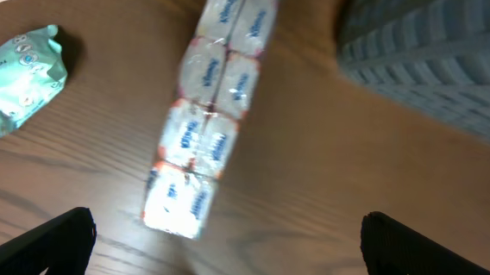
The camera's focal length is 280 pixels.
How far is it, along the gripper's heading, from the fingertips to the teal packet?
approx. 15 centimetres
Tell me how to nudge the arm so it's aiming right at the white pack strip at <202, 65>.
2 centimetres left and 1 centimetre up
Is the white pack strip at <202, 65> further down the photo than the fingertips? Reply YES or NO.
NO
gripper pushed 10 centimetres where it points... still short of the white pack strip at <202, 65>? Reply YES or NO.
YES
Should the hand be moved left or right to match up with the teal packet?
left
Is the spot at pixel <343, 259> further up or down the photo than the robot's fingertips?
down
